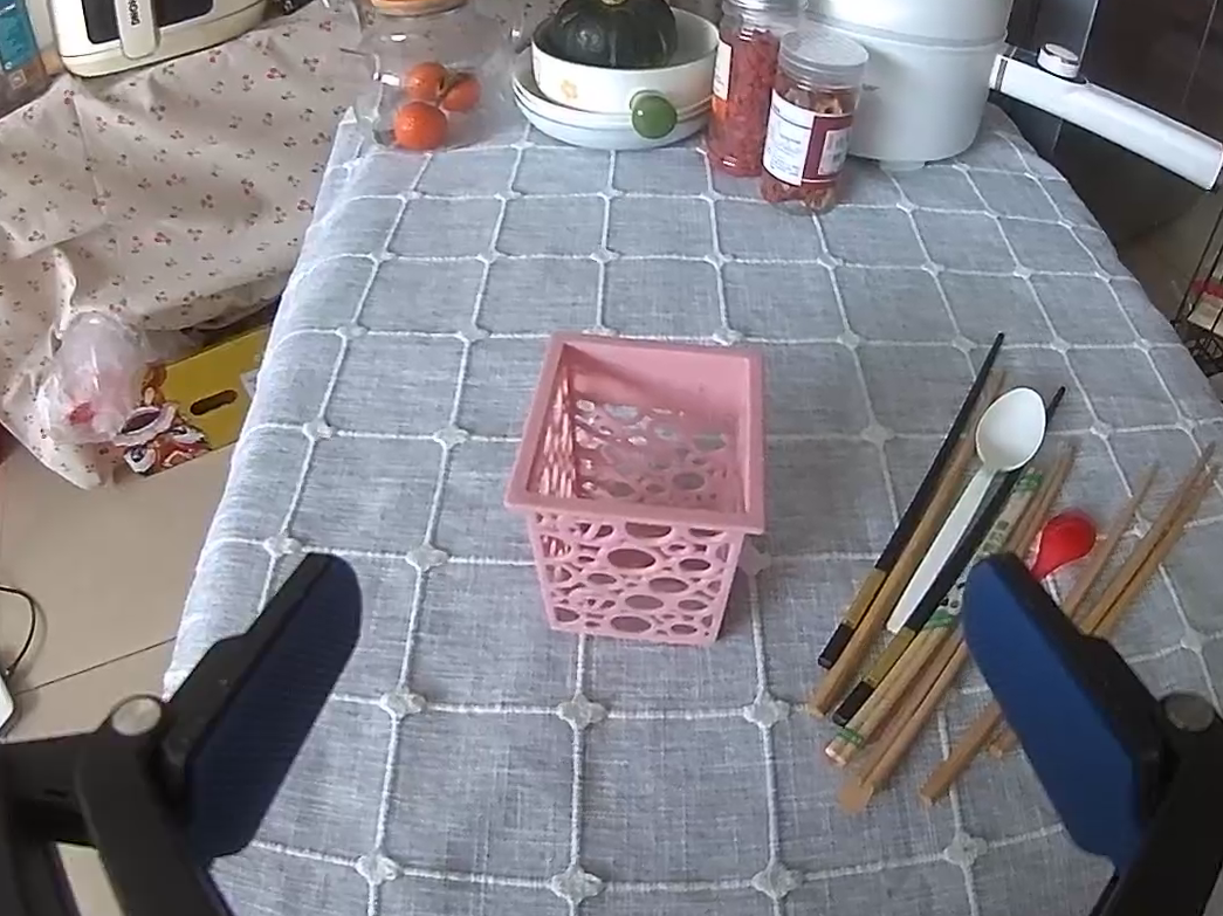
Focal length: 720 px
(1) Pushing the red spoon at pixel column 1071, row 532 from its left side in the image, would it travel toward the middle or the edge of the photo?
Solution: the edge
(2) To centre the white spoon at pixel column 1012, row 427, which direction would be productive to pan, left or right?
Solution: right
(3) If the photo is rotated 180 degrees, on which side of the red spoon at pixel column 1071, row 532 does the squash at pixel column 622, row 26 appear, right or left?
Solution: right
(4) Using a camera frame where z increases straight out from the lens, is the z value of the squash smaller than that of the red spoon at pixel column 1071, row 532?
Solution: no
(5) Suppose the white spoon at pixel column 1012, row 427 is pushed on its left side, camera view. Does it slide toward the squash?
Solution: no
